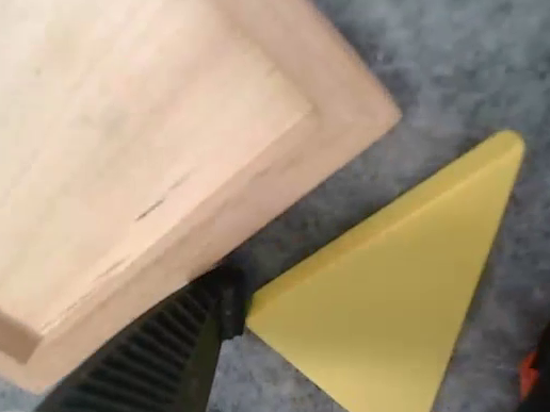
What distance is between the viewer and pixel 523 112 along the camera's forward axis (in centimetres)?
9.2

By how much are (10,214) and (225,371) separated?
0.067 metres

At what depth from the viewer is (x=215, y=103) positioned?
0.095 m

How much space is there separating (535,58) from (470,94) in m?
0.012

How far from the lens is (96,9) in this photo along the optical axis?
0.085m

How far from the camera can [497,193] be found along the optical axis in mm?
98

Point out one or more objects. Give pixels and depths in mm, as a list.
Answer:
- yellow triangle (394, 310): 116 mm

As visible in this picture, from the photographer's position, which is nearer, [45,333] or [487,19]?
[487,19]

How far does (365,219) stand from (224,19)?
2.01 inches

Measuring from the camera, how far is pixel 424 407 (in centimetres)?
13.5

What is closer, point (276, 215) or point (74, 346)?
point (276, 215)

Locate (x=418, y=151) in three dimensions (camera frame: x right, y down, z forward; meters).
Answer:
(0.029, -0.011, 0.097)

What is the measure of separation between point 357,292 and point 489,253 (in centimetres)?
3.0

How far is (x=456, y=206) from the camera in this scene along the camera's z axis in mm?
100

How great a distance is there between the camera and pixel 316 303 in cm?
11.6

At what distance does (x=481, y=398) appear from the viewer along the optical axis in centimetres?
13.3

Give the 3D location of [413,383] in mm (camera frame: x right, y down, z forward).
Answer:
(36, 47, 130)
